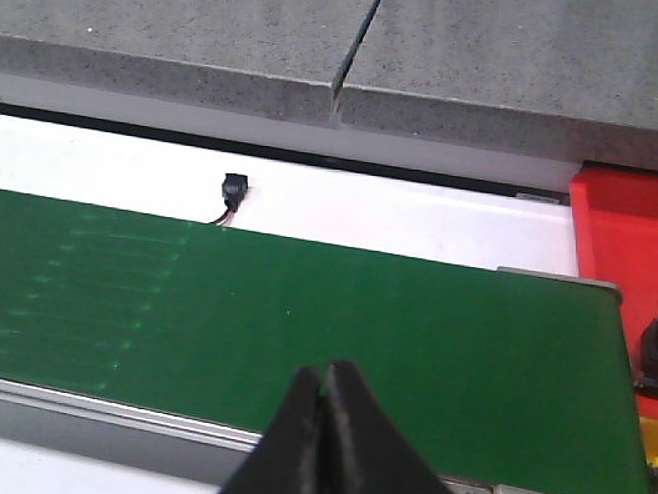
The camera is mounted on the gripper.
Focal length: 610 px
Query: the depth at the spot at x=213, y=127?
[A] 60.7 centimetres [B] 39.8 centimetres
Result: A
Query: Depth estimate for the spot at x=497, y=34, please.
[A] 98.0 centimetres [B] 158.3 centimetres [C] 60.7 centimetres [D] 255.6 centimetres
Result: C
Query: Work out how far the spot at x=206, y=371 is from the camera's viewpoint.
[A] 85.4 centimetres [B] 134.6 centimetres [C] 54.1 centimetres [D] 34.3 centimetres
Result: D
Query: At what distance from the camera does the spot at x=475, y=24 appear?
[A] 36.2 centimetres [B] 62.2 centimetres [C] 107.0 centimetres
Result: B
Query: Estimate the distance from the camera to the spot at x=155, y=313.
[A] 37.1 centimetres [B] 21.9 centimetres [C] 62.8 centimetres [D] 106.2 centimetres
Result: A
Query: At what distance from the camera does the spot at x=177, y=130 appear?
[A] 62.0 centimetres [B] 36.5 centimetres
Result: A
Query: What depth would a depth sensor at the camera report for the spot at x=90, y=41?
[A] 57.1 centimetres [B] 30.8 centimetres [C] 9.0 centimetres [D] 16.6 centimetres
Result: A
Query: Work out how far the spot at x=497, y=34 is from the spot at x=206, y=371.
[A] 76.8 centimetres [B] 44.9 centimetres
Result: B
